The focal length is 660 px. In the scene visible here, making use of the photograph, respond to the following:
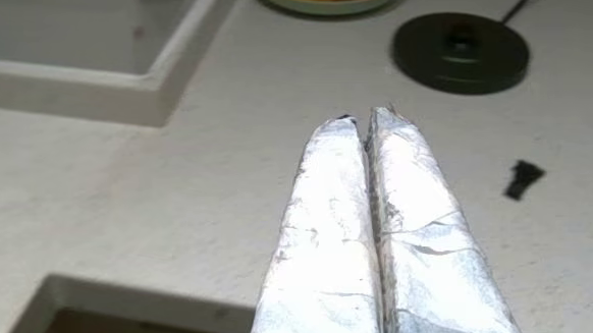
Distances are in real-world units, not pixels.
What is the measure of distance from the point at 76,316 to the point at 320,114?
0.897 ft

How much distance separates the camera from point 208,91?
0.646 m

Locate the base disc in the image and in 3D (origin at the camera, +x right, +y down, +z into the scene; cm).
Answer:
(460,51), at (16.6, -11.7, 67.4)

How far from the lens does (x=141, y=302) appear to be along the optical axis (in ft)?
1.554

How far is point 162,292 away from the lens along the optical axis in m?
0.461

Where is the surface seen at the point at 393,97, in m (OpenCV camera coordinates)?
(0.093, -0.066, 0.634)

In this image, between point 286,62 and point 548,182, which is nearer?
point 548,182

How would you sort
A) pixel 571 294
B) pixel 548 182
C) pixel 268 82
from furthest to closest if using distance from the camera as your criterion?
pixel 268 82
pixel 548 182
pixel 571 294

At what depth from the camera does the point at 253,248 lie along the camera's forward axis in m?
0.488

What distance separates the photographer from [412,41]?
69.1 centimetres

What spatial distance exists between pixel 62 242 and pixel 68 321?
8.5 centimetres

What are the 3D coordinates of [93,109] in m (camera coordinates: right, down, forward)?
(-0.184, -0.052, 0.604)

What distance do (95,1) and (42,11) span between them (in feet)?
0.172

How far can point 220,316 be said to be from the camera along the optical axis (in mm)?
463

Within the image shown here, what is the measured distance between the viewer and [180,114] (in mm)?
616

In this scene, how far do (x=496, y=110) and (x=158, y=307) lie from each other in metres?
0.358

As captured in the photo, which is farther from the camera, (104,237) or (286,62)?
(286,62)

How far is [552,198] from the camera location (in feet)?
1.746
